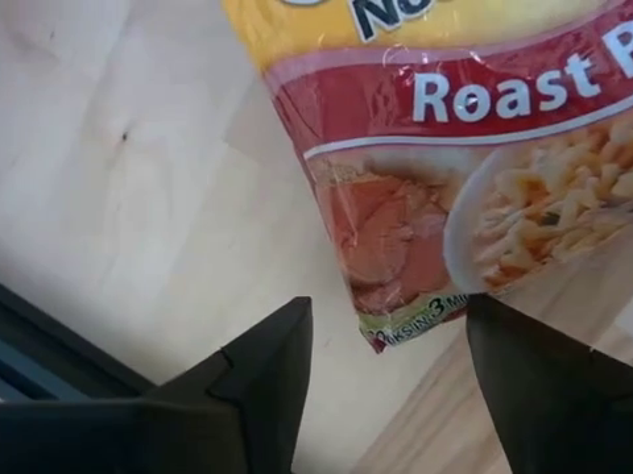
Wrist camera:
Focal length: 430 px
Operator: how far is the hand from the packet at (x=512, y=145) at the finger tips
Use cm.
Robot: About 5.0 cm.
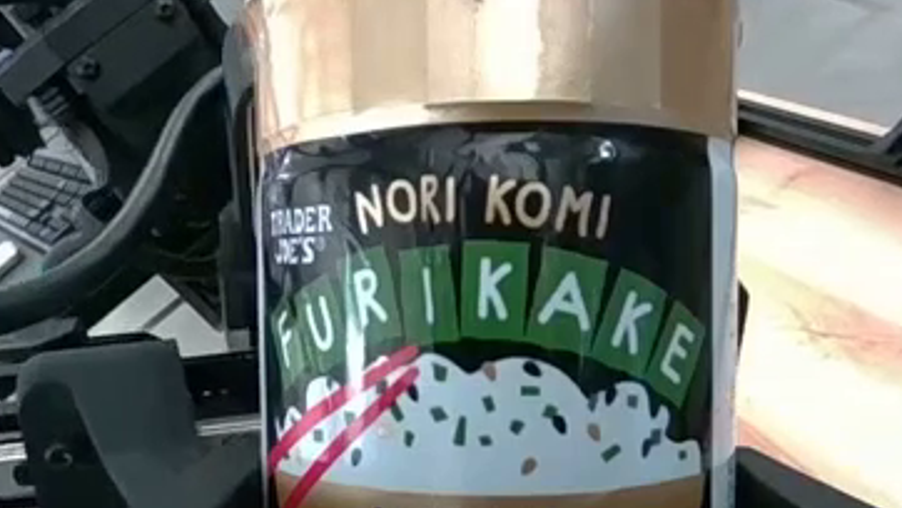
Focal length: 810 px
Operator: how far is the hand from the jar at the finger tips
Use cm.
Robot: About 3.7 cm.
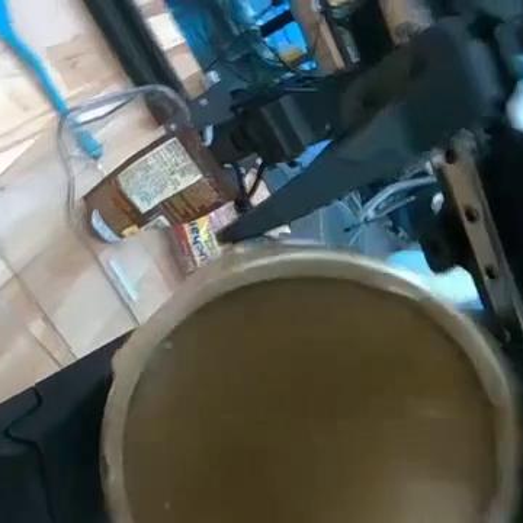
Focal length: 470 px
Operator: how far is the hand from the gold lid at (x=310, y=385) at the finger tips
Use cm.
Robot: About 4.0 cm.
